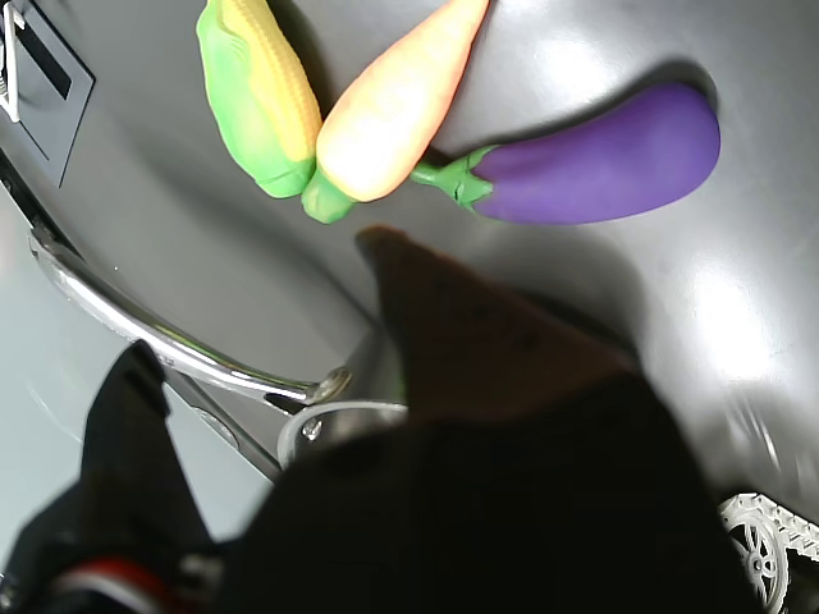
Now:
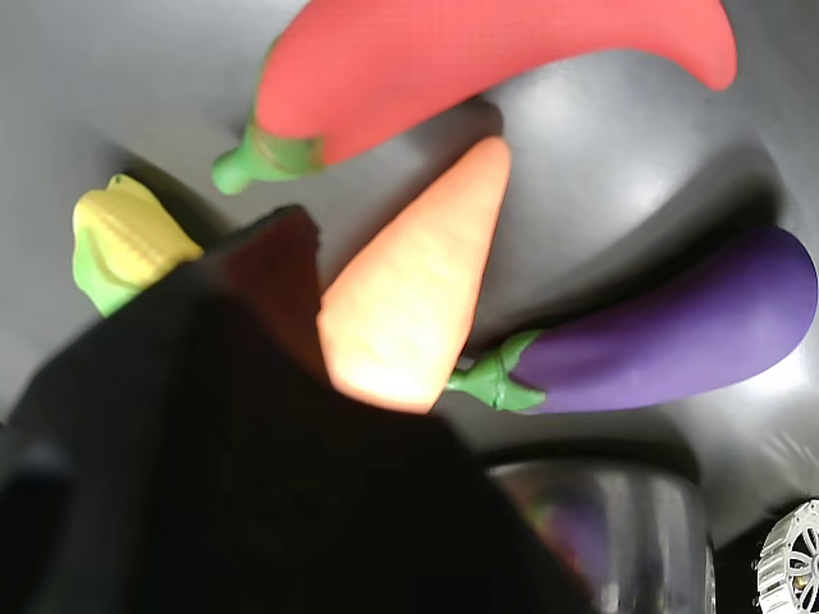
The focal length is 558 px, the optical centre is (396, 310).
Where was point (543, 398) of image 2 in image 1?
[490, 188]
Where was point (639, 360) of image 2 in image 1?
[564, 160]
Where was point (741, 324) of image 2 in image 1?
[641, 134]
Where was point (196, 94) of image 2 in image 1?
out of view
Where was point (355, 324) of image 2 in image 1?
[368, 86]
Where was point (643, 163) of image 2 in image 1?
[585, 27]
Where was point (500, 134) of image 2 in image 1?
out of view
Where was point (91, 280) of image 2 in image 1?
[208, 27]
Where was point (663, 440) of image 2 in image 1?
[607, 323]
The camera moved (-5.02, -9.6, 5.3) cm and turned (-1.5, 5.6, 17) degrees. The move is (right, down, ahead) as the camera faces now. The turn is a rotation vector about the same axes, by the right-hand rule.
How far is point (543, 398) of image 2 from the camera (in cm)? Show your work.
In image 1: (490, 188)
Lens distortion: small
Corrected for the turn = (490, 188) rotated by (1.5, -5.6, -17) degrees = (394, 160)
Parallax in y = 160 - 398 = -238 px
Pixels from centre = 160 - 310 = -150 px
Depth = (focal length * move down - pixels from centre * move ahead) / parallax = (558 * (-9.6) - (-150) * 5.3) / (-238) = (-5356.8 - (-795)) / (-238) = -4561.8 / (-238) = 19.2 cm
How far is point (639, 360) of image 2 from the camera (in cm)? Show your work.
In image 1: (564, 160)
Lens distortion: too large to triangulate
Estimated depth ≈ 16.0 cm
